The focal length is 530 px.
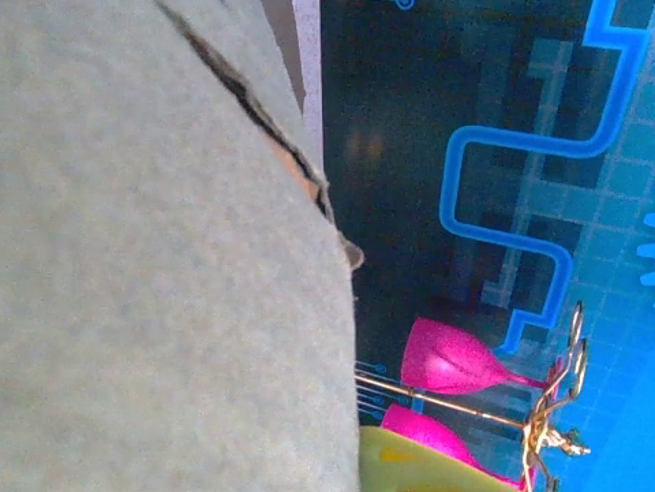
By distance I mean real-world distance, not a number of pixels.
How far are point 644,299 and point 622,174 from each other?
0.491ft

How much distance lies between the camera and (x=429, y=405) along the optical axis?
0.79 metres

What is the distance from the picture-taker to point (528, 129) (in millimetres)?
509

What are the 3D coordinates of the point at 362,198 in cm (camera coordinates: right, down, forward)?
(4.1, -5.5, 63.2)

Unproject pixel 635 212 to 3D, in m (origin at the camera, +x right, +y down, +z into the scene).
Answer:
(0.301, -0.033, 0.510)

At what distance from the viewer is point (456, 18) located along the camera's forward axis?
1.583 feet

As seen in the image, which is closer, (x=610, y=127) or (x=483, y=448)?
(x=610, y=127)

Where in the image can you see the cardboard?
(108,290)

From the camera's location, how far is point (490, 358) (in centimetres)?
60.4

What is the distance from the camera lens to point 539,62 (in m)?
0.47

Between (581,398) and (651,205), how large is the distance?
0.919 feet

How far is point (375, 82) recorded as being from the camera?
0.55 metres

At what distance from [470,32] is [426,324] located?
0.32 meters

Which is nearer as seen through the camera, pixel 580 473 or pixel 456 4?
pixel 456 4

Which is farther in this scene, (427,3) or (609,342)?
(609,342)

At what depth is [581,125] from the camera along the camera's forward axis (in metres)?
0.49

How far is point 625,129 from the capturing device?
474 mm

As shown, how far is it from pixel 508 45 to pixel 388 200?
0.693ft
